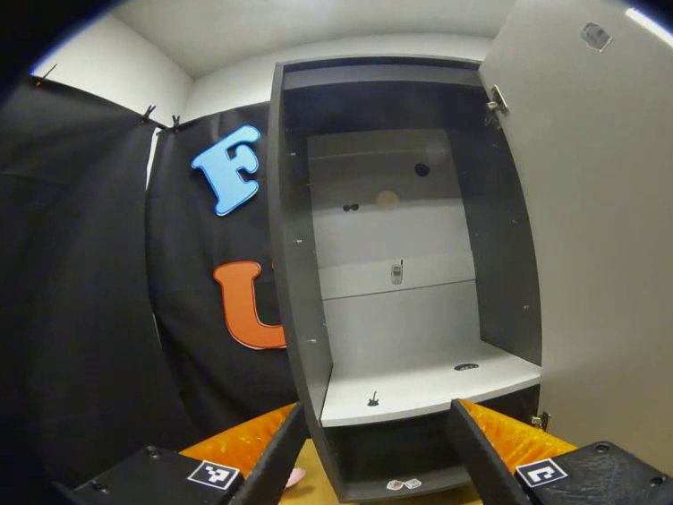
How far is the open cabinet at pixel (395, 250) from me, looking through this camera?
approx. 58.8cm
Tell which is farther away: the spot at (599, 171) or the spot at (485, 324).
the spot at (485, 324)
Compare the depth of the spot at (527, 96) and the spot at (622, 269). Which is farther?
the spot at (527, 96)
Is the spot at (402, 77) more distant from the camera than 70cm?
nope
Please report the distance between the lens and the spot at (317, 113).
approx. 50.6cm
